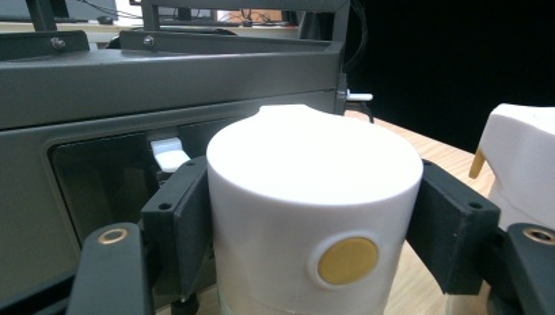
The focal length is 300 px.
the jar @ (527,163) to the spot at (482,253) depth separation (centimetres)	4.6
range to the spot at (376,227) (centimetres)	7.0
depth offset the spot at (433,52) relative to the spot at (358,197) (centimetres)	115.7
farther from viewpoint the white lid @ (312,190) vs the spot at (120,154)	spot at (120,154)
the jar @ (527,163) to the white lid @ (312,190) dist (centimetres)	10.6
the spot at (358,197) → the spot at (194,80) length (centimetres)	10.6
